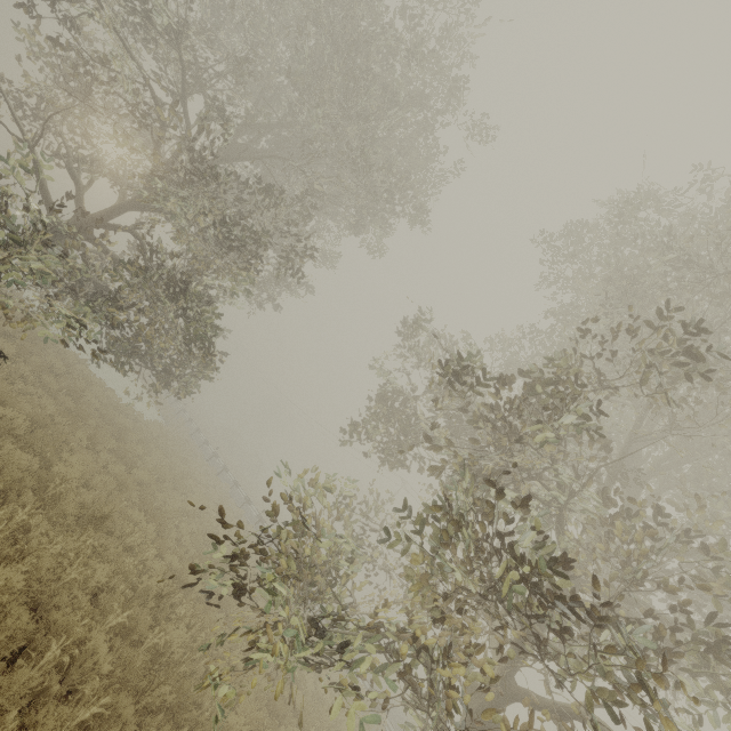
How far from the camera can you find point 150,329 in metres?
8.29

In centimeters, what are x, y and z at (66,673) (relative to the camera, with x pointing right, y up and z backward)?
(-396, -408, -484)

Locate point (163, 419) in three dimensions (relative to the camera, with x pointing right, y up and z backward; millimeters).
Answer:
(-15685, -4221, -28438)

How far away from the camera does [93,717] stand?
4.53 m

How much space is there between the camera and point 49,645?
15.3 ft

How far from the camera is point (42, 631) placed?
4.70 m

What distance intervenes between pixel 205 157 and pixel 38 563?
803 centimetres

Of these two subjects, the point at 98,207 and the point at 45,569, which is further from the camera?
the point at 98,207

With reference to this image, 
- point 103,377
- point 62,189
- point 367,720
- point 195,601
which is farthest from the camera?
point 62,189

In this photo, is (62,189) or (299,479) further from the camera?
(62,189)

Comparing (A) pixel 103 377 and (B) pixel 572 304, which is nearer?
(B) pixel 572 304

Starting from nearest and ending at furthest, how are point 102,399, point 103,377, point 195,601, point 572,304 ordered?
point 195,601, point 572,304, point 102,399, point 103,377

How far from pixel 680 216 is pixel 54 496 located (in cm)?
1736

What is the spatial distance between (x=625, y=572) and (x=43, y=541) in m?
8.50

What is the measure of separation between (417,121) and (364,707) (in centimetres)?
1461

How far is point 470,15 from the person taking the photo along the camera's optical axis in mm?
11719

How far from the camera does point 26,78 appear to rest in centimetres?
845

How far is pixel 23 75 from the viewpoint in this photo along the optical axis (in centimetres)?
841

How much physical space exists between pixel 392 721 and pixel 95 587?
58.7 feet

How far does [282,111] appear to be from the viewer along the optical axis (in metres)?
16.5
